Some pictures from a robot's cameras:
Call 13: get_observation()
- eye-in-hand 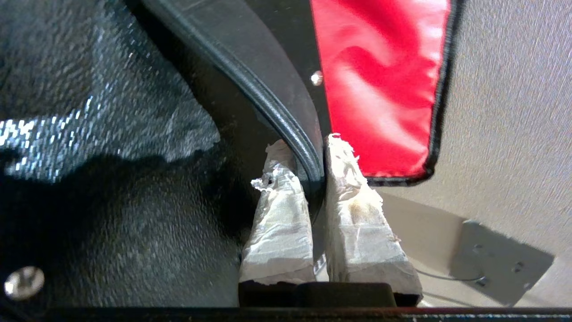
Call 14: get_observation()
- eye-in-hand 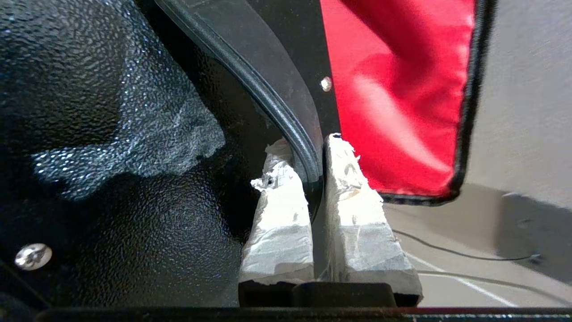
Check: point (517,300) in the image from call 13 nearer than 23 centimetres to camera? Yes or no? No.
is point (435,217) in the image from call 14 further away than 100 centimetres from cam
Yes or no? No.
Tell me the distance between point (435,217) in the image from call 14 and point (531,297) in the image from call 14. Roughly 19.3 centimetres in a straight line.
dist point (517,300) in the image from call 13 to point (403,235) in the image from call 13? roughly 16.2 centimetres
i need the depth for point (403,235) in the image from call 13 That's 45.4 centimetres.
